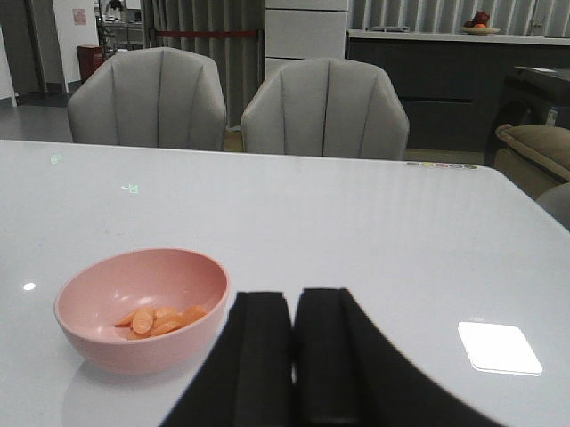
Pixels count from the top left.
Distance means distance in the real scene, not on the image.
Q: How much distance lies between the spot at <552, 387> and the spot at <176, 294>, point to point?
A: 329mm
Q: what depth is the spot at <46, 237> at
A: 558mm
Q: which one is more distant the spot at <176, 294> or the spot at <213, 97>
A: the spot at <213, 97>
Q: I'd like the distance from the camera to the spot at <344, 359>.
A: 96mm
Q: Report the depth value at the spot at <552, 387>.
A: 354mm
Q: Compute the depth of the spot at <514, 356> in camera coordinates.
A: 387mm
